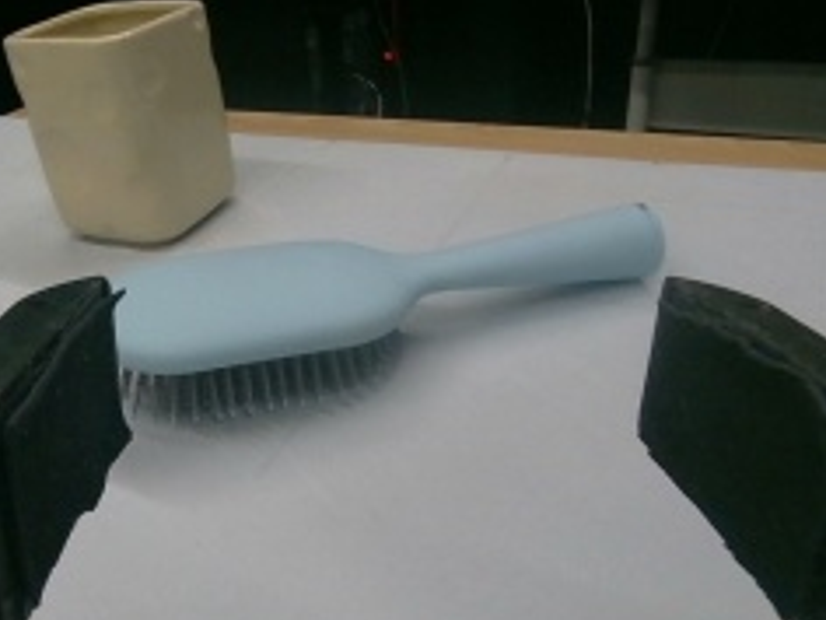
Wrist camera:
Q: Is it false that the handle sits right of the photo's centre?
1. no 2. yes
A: 1.
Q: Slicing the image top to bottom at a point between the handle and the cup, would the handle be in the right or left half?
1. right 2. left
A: 1.
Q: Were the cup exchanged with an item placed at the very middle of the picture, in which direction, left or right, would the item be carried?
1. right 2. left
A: 2.
